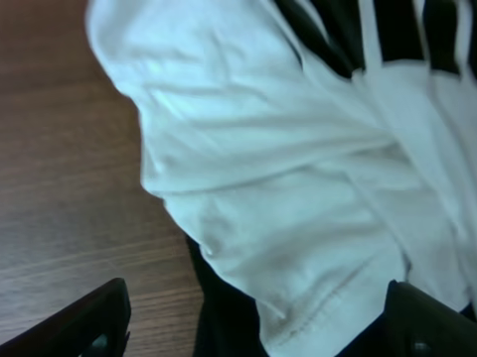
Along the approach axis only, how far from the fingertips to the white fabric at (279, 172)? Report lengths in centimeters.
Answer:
7.4
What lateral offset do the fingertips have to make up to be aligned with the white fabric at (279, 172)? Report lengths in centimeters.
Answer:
0.7 to the right
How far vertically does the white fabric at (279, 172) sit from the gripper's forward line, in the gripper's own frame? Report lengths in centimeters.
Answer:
0.8 up
